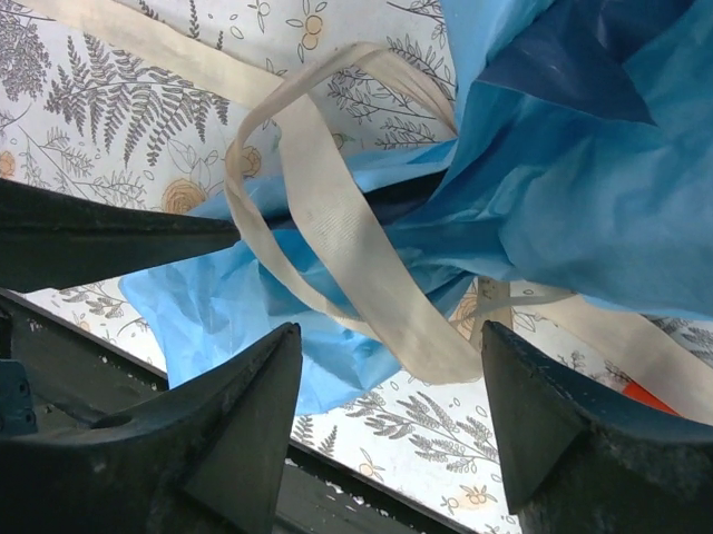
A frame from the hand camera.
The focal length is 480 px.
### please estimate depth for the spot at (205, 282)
It's roughly 10.5 inches from the lens.

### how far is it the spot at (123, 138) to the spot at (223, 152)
Looks like 3.2 inches.

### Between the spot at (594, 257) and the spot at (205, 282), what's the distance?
Somewhere around 8.1 inches.

